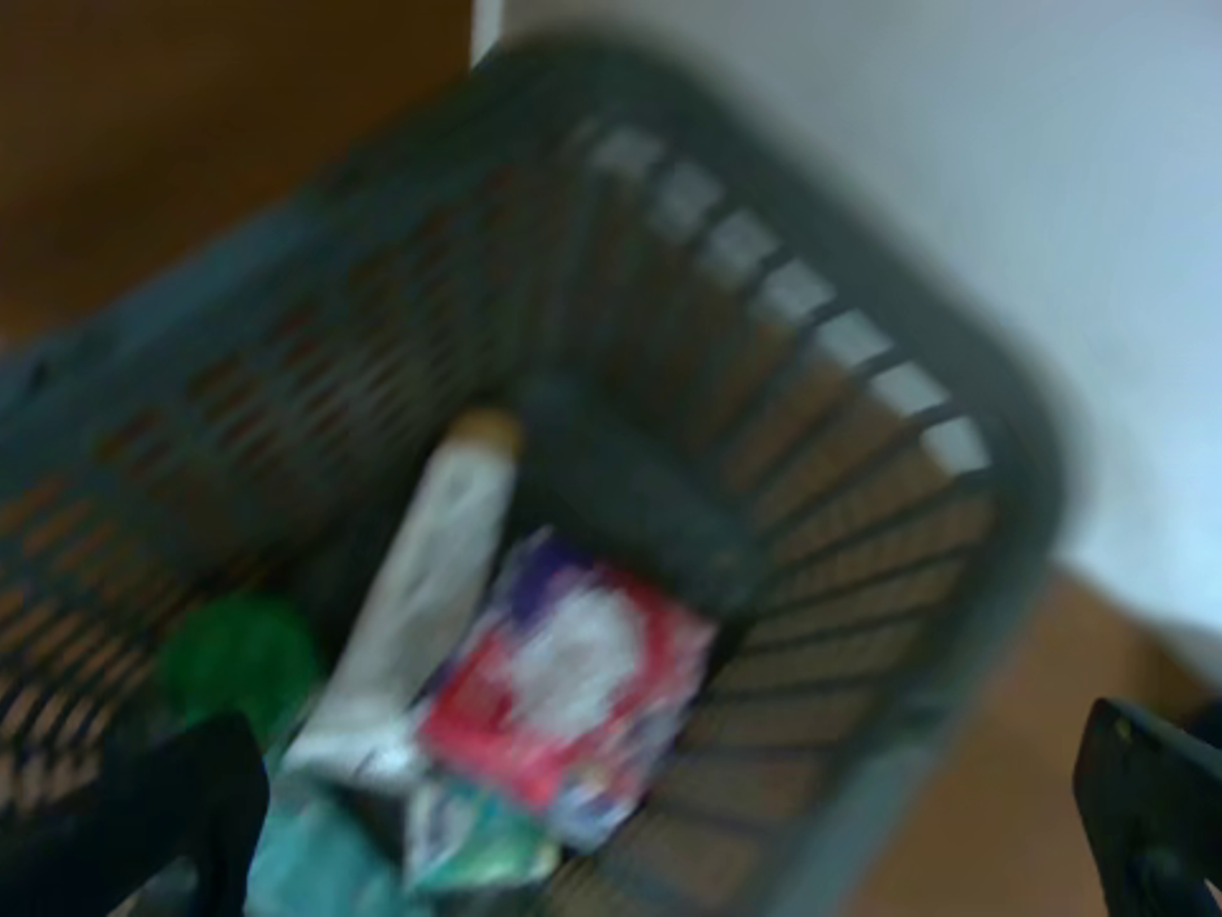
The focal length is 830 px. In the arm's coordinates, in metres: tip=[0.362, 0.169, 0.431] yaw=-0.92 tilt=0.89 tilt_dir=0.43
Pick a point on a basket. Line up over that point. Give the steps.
Basket: pixel (563, 253)
Spot straight below the gripper: (482, 795)
Offset right in the image ≈ 0.010 m
Offset up in the image ≈ 0.279 m
Image right, in the arm's axes = (cos(yaw), sin(yaw)) = (cos(-0.92), sin(-0.92)) = (0.606, -0.796)
Image up, in the arm's axes = (-sin(yaw), cos(yaw)) = (0.796, 0.606)
Move = offset right × image right + offset up × image up = 0.010 × (0.606, -0.796) + 0.279 × (0.796, 0.606) = (0.228, 0.161) m
Goal = tip + move = (0.362, 0.169) + (0.228, 0.161) = (0.590, 0.330) m
Distance to move = √(0.228² + 0.161²) = 0.279 m
Lined up before the move (within 0.02 m)? 0.279 ≥ 0.02, so no
